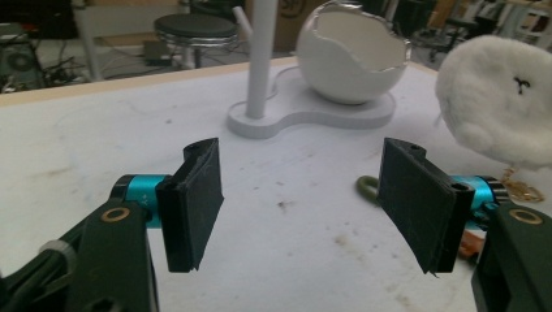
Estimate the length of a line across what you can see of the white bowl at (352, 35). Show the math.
Actual size ≈ 12.7 cm
Edges: (301, 30), (397, 81)
Size in the image = √((397 - 301)² + (81 - 30)²) = 109 px
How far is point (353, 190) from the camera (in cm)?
24.8
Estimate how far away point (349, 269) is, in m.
0.185
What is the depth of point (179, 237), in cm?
7.6
